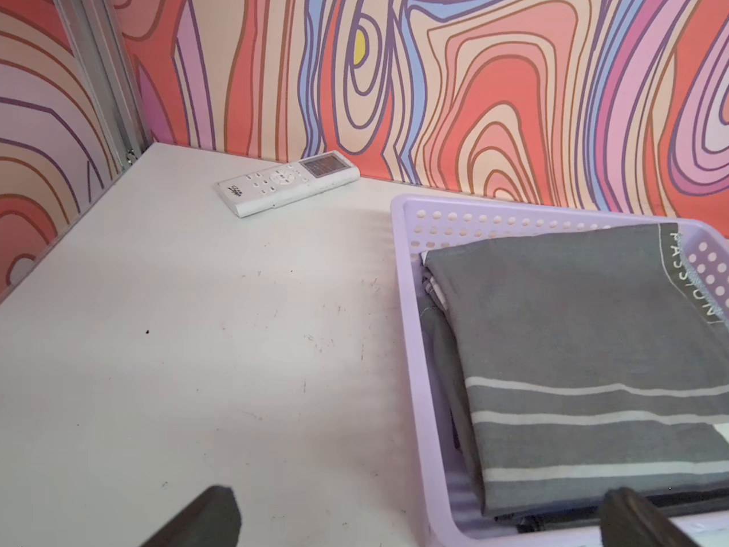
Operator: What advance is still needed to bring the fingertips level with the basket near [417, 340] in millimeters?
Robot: 135 mm.
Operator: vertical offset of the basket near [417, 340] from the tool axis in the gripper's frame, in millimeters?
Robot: Down: 43 mm.
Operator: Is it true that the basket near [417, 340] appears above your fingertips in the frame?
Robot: Yes.
